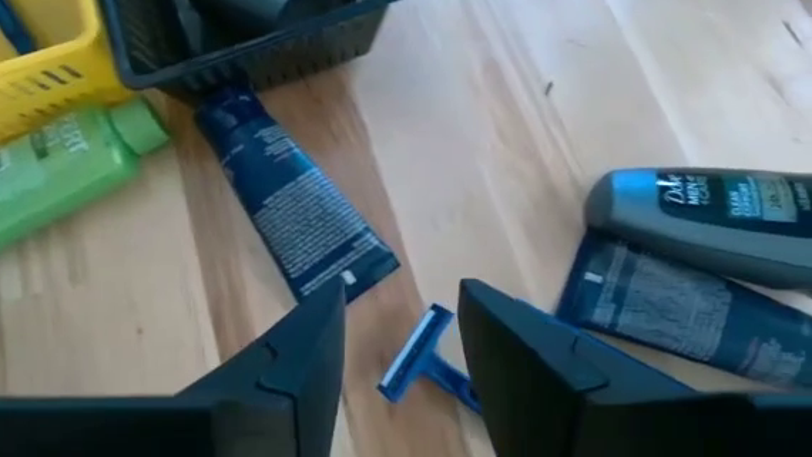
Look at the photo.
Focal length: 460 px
Should I tell a person facing the camera to turn to their left from the dark blue flat tube to find the small bright green bottle at 36,168? no
Switching this landscape shot to portrait by rotating it 90 degrees to the left, is the small bright green bottle at 36,168 above or below the dark blue flat tube? below
